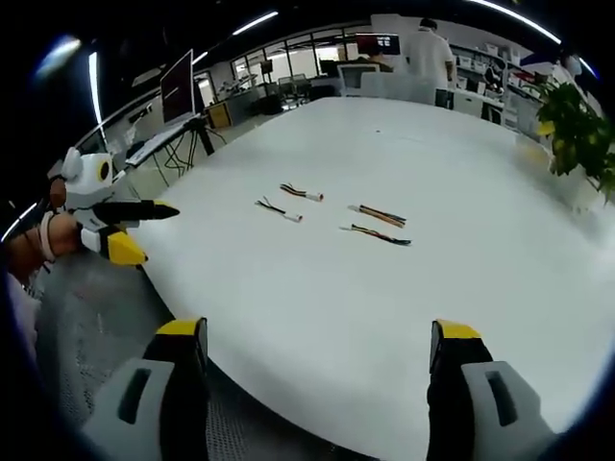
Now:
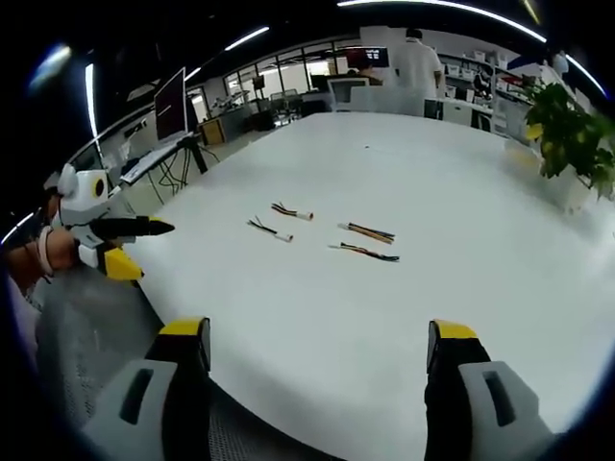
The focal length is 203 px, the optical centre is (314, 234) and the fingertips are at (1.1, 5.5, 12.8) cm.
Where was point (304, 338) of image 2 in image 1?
[310, 321]
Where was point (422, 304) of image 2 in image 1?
[431, 291]
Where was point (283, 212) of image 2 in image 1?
[293, 193]
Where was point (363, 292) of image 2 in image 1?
[373, 275]
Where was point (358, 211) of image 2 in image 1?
[369, 194]
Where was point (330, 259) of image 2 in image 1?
[339, 241]
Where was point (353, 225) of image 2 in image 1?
[364, 207]
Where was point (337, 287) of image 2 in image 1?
[347, 270]
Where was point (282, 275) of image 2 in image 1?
[291, 256]
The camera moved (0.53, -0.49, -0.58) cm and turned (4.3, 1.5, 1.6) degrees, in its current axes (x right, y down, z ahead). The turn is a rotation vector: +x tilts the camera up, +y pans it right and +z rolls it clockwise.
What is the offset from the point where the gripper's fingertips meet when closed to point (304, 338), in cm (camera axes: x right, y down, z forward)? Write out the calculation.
Same point in image 1: (310, 321)
Lens distortion: small
Corrected for the turn = (310, 321) rotated by (-4.3, -1.5, -1.6) degrees = (307, 340)
Disparity in x = 307 - 304 = 3 px, too small to triangulate
Estimated depth ≈ 18.2 cm
Right of the camera ≈ -1.0 cm
Down from the camera ≈ 10.3 cm
Offset = (right, down, depth) - fingertips = (-1.0, 10.3, 18.2) - (1.1, 5.5, 12.8) = (-2.1, 4.8, 5.4) cm
Between the fingers? no
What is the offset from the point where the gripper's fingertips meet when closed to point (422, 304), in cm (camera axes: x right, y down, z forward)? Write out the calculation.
Same point in image 1: (431, 291)
Lens distortion: too large to triangulate
Estimated depth ≈ 18.4 cm
Right of the camera ≈ 11.4 cm
Down from the camera ≈ 7.4 cm
Offset = (right, down, depth) - fingertips = (11.4, 7.4, 18.4) - (1.1, 5.5, 12.8) = (10.3, 1.9, 5.6) cm
Between the fingers? no
